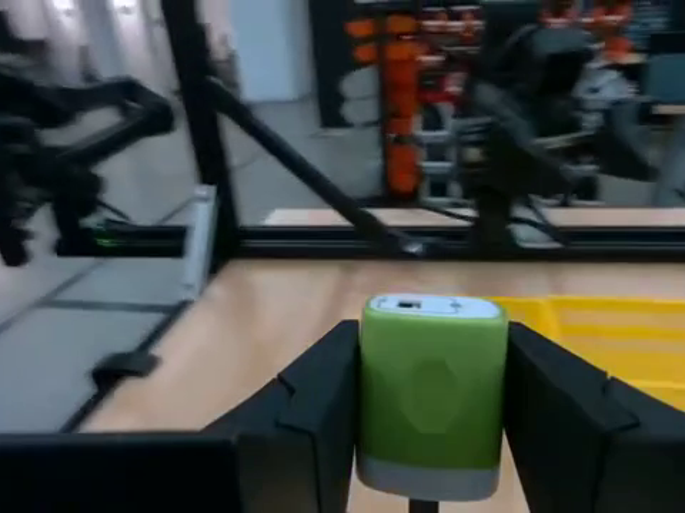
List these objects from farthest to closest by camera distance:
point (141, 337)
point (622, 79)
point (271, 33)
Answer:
point (271, 33), point (622, 79), point (141, 337)

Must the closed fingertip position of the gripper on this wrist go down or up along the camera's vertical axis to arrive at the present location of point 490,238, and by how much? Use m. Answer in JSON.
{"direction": "up", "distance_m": 0.041}

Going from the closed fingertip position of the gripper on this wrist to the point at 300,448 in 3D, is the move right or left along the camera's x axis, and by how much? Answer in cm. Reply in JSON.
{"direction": "left", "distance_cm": 2.5}

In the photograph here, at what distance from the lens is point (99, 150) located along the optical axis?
709 mm

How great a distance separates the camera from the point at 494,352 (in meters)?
0.082

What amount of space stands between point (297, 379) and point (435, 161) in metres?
2.394

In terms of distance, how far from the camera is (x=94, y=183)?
27.37 inches

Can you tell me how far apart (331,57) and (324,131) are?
61.3 centimetres

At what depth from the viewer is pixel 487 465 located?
8.3cm

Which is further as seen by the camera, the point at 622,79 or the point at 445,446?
the point at 622,79

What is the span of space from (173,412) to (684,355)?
0.438 metres

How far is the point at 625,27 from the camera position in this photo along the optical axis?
176.8 centimetres

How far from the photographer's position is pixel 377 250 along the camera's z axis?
60.5cm

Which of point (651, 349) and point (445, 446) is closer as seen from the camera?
point (445, 446)

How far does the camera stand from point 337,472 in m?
0.076

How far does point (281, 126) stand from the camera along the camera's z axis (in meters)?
4.284

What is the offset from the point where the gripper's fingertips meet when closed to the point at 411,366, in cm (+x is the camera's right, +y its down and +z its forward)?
(-0.7, 0.2, -2.4)

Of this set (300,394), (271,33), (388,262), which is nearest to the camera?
(300,394)

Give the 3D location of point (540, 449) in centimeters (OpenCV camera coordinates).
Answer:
(3.3, 3.3, 7.5)

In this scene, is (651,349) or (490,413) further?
(651,349)

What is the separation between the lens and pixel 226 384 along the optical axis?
0.422m

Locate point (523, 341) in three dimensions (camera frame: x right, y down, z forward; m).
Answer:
(0.036, 0.017, 0.088)

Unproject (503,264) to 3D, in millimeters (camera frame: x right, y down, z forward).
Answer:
(203, 10, 567)

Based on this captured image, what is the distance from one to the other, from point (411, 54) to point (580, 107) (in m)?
2.115

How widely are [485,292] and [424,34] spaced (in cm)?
207.7

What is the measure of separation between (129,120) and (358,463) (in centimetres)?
82.6

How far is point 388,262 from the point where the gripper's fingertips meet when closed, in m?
0.490
